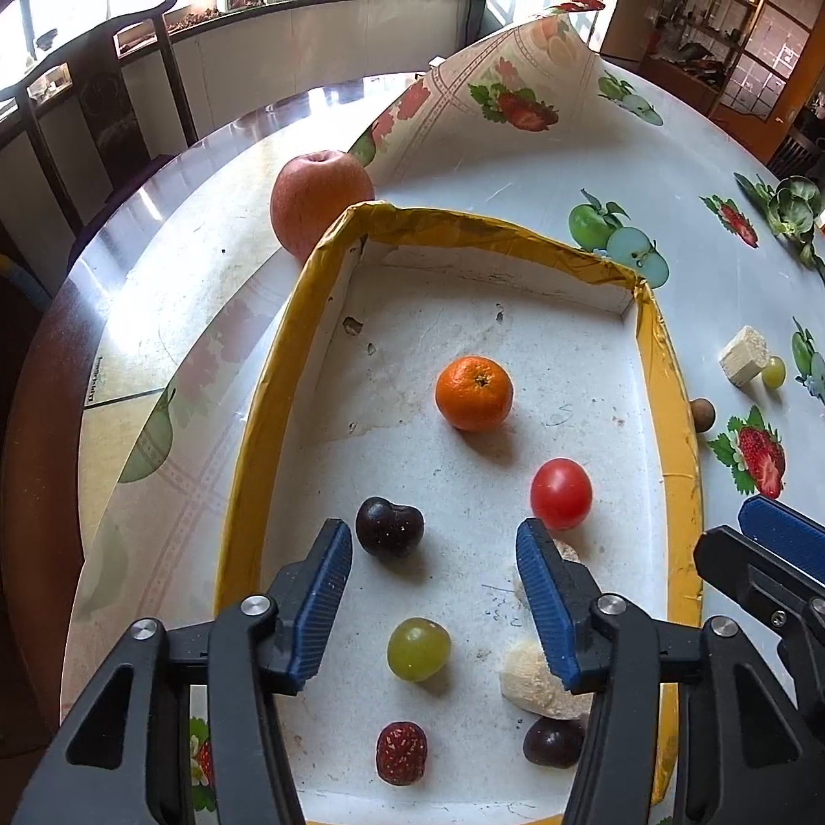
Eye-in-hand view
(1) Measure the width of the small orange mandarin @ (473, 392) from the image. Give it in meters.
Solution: About 0.036 m
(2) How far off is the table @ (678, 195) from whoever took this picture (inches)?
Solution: About 11.2 in
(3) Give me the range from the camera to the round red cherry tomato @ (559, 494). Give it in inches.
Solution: About 6.5 in
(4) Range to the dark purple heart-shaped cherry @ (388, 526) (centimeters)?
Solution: About 15.1 cm
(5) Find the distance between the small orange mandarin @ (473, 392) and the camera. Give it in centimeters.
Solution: About 17.2 cm
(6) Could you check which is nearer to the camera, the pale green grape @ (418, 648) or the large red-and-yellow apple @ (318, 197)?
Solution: The pale green grape
